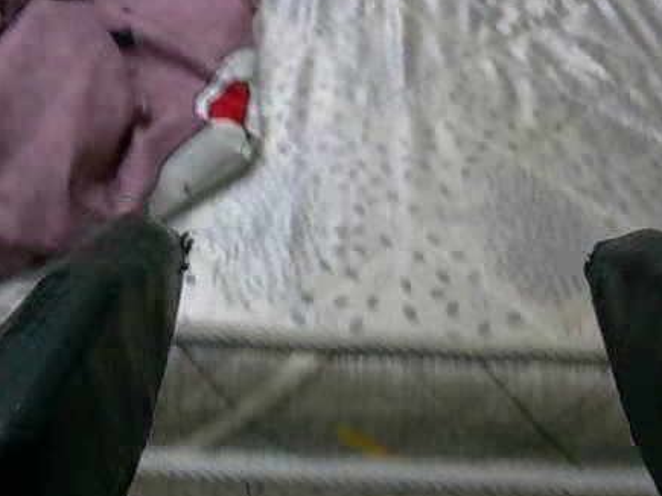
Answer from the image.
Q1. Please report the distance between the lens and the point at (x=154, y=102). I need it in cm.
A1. 36.6 cm.

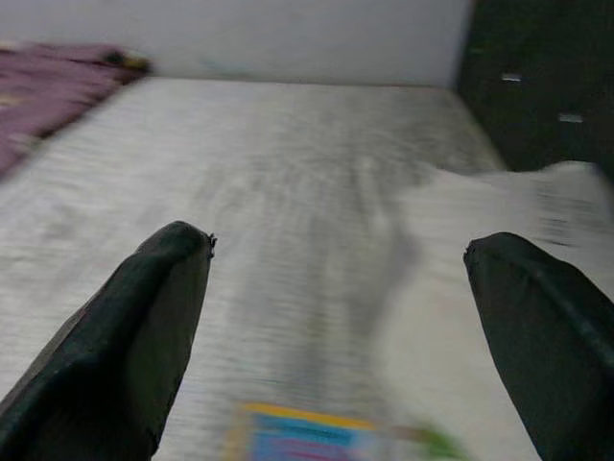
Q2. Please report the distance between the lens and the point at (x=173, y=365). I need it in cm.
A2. 7.9 cm.

